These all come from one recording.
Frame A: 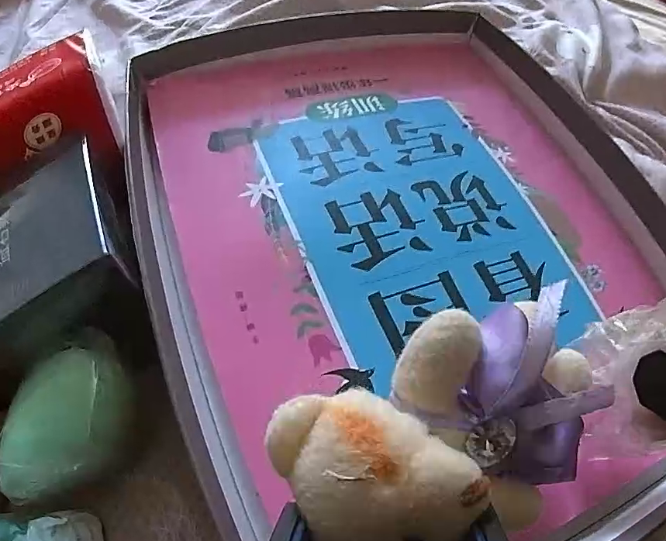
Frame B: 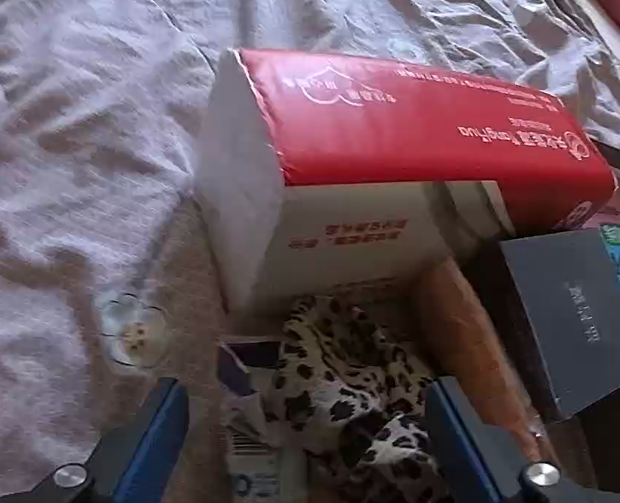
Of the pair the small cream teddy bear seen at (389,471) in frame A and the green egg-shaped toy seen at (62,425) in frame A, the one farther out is the green egg-shaped toy.
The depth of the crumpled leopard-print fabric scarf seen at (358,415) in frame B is 11.7 centimetres.
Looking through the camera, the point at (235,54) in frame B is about 13.8 centimetres away.
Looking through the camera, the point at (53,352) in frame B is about 13.7 centimetres away.
